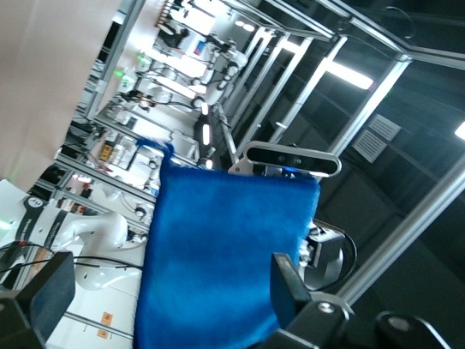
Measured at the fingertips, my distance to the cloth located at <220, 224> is 6.8 cm.
